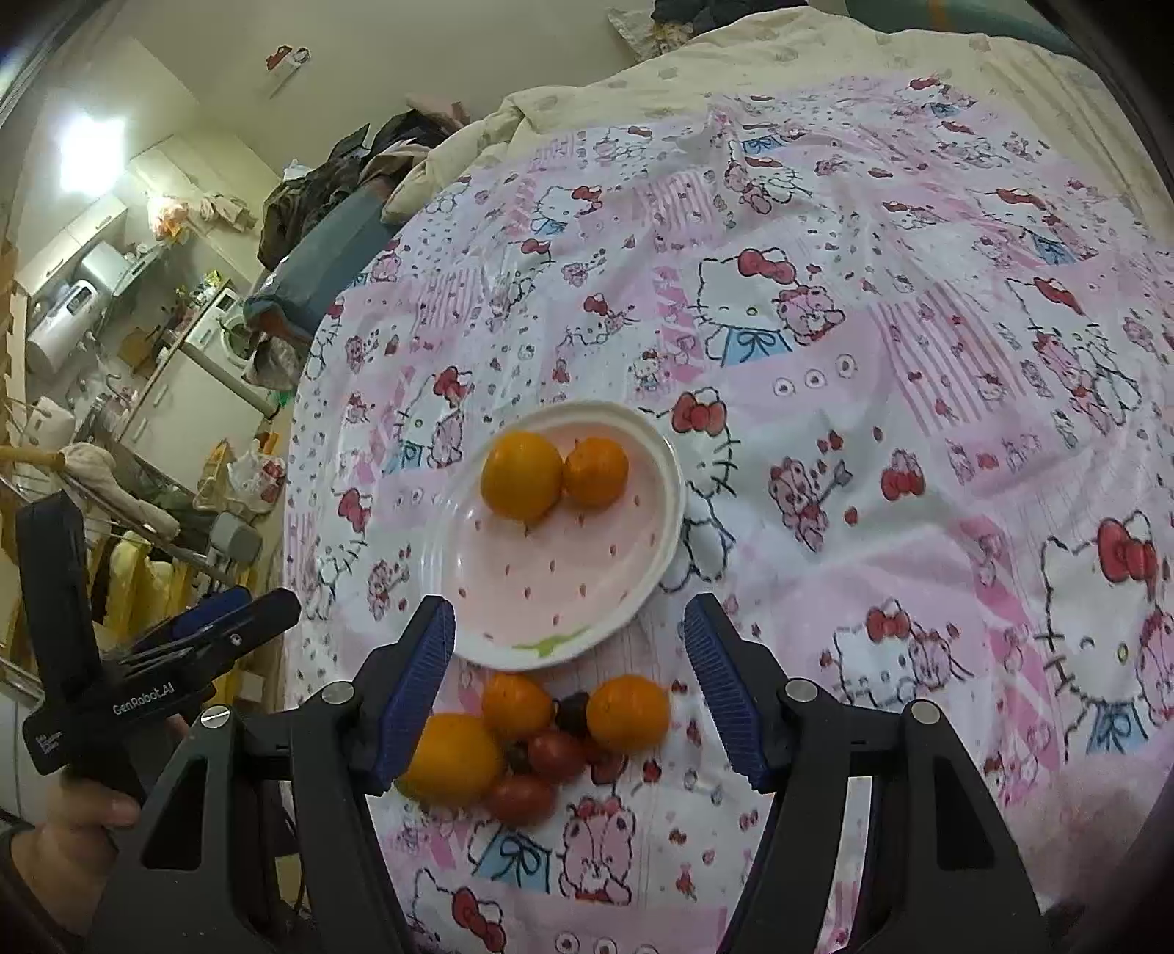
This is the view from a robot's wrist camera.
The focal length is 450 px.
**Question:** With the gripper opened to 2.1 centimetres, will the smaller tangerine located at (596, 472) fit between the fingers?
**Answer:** No

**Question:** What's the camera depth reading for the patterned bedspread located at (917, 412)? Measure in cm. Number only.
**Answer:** 20.4

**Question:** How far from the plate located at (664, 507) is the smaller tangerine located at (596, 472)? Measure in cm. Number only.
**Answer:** 5.0

